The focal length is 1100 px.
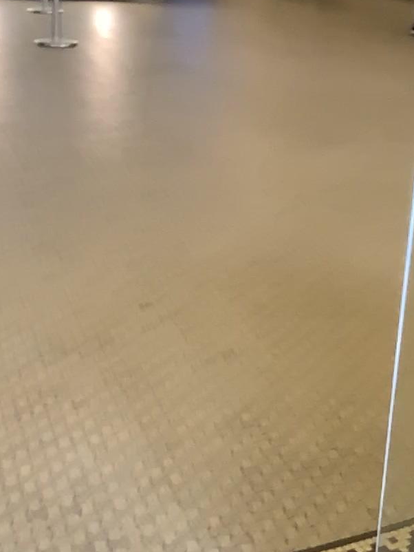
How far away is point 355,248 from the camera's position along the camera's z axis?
4.46 metres

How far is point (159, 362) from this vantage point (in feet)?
11.1

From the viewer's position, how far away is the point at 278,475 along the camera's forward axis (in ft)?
9.22

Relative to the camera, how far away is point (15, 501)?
264 cm

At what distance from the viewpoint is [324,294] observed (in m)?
3.99

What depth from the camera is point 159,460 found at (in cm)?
285
